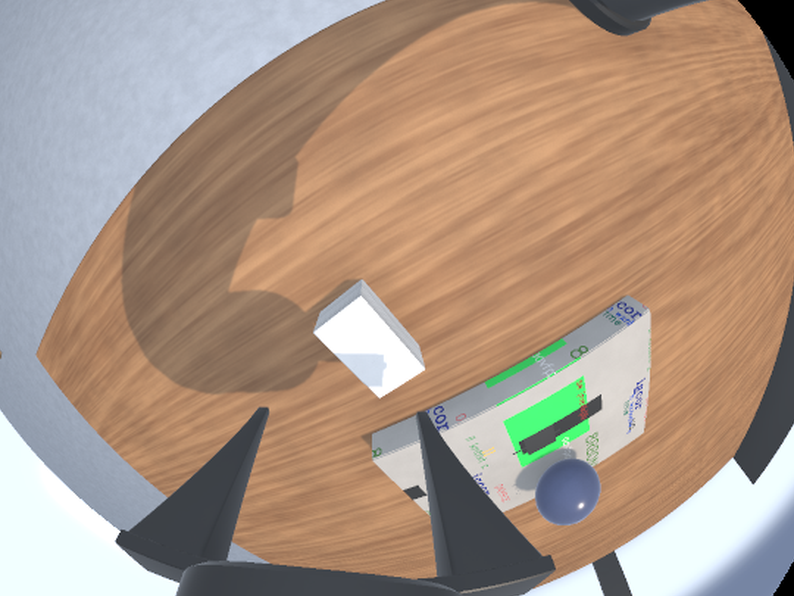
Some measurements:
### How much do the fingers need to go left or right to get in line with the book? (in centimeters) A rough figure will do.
It's 14 cm to the right.

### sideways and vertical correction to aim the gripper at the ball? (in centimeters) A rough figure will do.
Translate 18 cm to the right and 10 cm down.

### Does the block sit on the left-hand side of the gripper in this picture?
no

